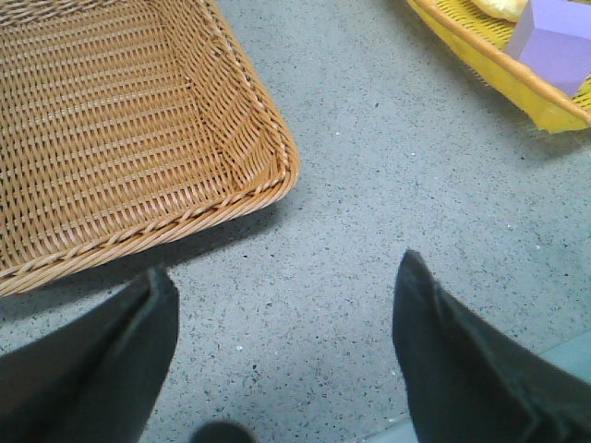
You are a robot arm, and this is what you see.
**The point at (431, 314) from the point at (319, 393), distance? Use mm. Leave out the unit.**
212

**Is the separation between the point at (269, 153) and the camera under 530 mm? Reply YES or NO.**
YES

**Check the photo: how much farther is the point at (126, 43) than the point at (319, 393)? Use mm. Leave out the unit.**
143

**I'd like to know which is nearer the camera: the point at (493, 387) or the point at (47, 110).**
point at (493, 387)

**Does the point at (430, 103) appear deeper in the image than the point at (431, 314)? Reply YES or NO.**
YES

